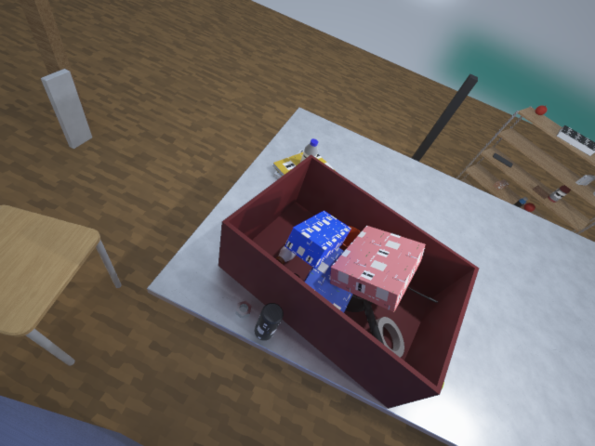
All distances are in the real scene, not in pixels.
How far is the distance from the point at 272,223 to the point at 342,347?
475 millimetres

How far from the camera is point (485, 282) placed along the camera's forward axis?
1124mm

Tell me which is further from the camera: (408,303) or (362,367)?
(408,303)

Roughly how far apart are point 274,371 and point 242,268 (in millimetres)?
918

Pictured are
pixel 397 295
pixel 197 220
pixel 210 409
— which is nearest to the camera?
pixel 397 295

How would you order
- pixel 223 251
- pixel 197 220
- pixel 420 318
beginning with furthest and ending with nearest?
1. pixel 197 220
2. pixel 420 318
3. pixel 223 251

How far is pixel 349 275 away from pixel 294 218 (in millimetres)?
393

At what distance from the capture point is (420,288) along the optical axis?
3.305 feet

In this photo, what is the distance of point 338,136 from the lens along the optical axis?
1.475 m

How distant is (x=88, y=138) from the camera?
82.43 inches

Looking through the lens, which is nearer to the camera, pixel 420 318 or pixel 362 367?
pixel 362 367

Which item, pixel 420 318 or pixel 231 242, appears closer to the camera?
pixel 231 242

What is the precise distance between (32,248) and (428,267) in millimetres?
1409

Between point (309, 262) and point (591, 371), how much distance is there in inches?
42.09

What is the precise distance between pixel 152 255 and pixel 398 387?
1.475m

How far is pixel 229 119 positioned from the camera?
2636 millimetres

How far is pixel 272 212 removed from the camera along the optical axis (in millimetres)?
979

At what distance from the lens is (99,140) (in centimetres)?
212.2

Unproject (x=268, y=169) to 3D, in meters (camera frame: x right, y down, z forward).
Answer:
(-0.118, -0.215, 1.204)

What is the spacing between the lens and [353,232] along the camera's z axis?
1012 mm

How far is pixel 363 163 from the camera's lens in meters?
1.384

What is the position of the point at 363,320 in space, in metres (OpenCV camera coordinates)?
(0.197, 0.292, 0.902)

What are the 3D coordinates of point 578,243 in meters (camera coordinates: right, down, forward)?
(1.333, 0.099, 1.421)
